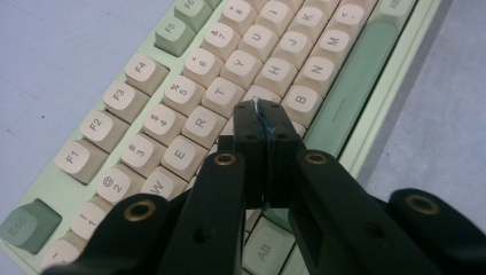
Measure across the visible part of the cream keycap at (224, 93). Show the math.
True span ≈ 1.7 cm
Opposite edges: (214, 111), (231, 82)
Span in pixels = √((231 - 214)² + (111 - 82)²) = 34 px
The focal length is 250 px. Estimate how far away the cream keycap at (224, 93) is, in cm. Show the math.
Depth = focal length · true span / span in pixels = 250 · 1.7 / 34 = 12.5 cm
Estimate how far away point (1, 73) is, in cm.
20.7
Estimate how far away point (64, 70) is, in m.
0.197
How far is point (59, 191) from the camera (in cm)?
12.7
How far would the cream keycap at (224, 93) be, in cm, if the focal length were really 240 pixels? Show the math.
Depth = focal length · true span / span in pixels = 240 · 1.7 / 34 = 12.0 cm
